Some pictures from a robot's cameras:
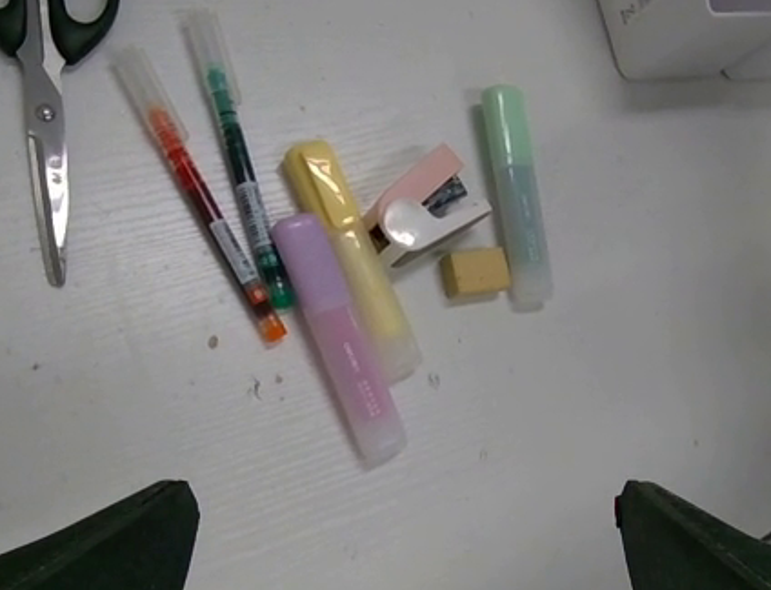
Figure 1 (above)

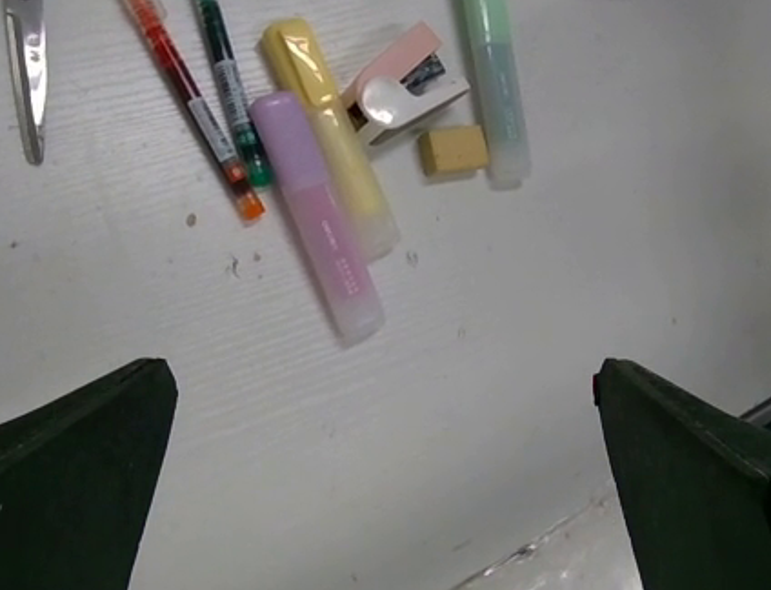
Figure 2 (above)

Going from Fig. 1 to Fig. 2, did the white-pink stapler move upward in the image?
Yes.
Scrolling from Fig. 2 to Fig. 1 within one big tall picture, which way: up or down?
Up.
